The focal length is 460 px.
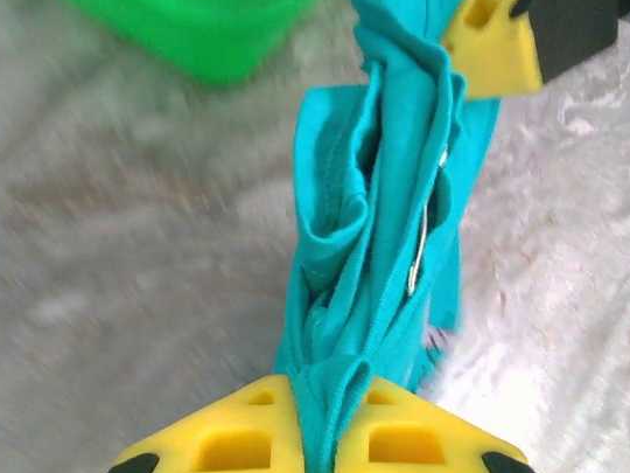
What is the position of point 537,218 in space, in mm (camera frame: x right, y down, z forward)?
(199, -16, 410)

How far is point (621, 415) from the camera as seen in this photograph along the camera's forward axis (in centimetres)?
34.5

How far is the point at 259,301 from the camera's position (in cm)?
32.2

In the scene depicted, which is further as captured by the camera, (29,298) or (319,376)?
(29,298)

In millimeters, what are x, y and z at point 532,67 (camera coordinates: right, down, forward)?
(70, -54, 146)

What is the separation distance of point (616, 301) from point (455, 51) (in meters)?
0.342

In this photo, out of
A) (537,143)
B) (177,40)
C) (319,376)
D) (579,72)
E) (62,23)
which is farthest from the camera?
(579,72)

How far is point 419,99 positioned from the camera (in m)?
0.107

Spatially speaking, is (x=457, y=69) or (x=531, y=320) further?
(x=531, y=320)

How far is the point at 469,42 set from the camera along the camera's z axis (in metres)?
0.143

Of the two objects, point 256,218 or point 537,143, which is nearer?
point 256,218

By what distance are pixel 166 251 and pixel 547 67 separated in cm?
26.0

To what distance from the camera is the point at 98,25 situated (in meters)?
0.398

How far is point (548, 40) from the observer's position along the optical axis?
0.142 metres

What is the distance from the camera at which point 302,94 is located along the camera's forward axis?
16.27 inches

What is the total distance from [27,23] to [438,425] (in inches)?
18.09

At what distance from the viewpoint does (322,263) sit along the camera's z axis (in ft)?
0.308

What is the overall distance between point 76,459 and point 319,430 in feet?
0.838

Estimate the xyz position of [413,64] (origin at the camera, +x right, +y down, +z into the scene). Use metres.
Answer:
(0.024, -0.043, 0.113)

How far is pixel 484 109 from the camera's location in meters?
0.166

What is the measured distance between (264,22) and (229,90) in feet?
0.314

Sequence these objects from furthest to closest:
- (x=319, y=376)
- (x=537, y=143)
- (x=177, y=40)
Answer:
(x=537, y=143) > (x=177, y=40) > (x=319, y=376)

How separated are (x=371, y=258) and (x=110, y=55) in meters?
0.383
